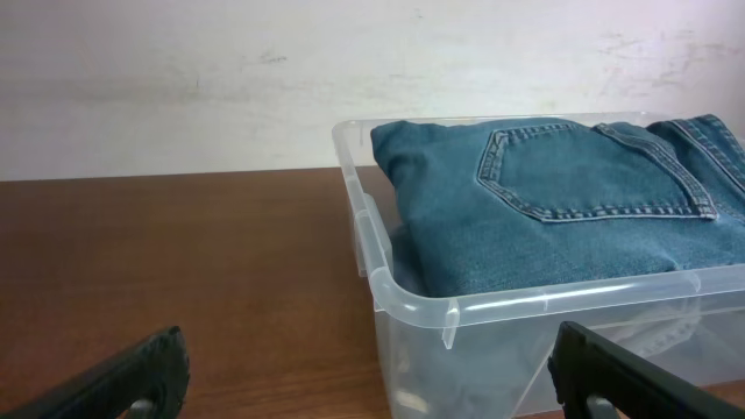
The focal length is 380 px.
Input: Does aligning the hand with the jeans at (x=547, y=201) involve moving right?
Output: Yes
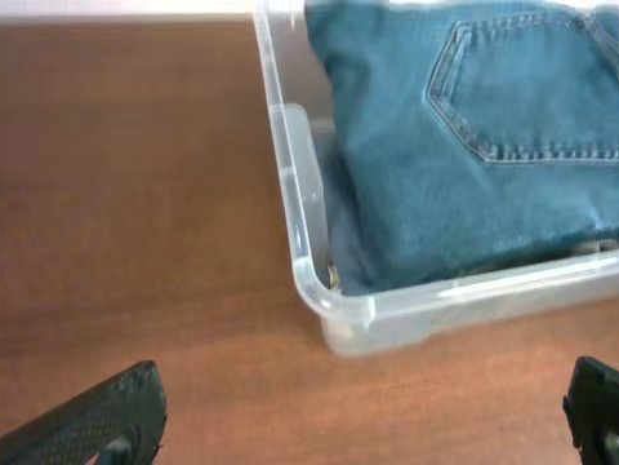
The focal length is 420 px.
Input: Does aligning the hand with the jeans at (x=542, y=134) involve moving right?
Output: Yes
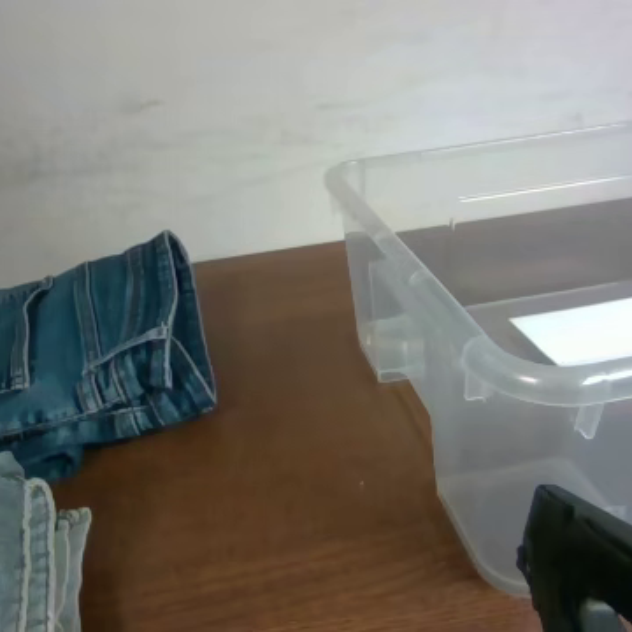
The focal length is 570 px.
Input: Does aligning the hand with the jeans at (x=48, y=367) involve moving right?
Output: No
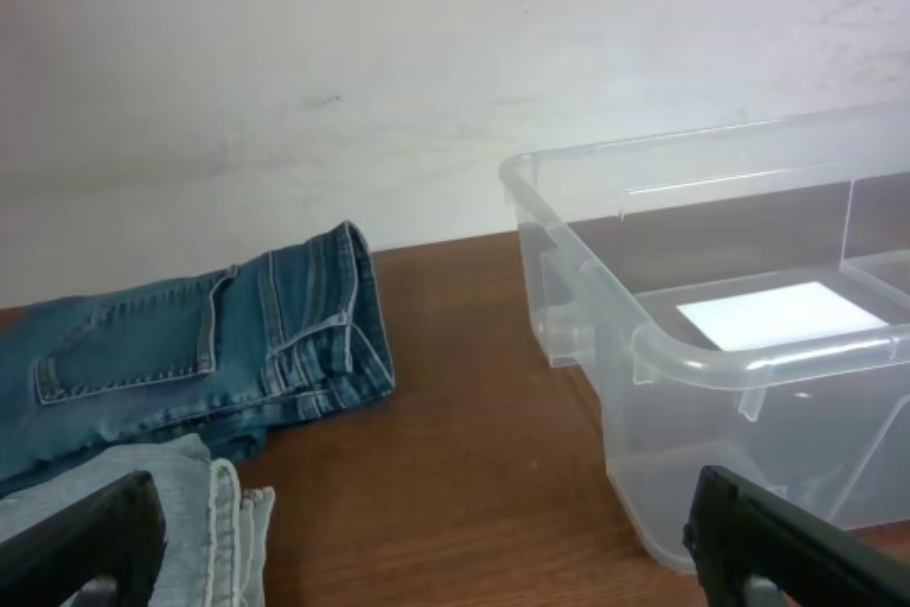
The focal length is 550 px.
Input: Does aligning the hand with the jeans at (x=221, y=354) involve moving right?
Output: No
